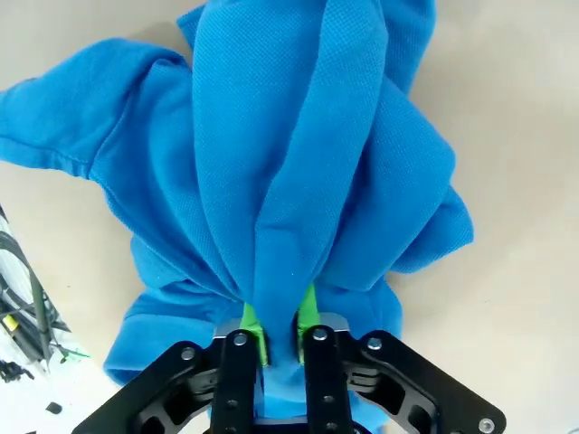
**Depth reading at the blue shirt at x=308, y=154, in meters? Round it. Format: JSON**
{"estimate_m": 0.10}

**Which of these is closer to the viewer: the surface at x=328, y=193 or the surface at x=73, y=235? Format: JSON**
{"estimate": "surface at x=328, y=193"}

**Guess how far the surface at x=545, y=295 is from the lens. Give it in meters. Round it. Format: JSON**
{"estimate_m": 0.16}

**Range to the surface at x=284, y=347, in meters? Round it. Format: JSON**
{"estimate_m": 0.12}

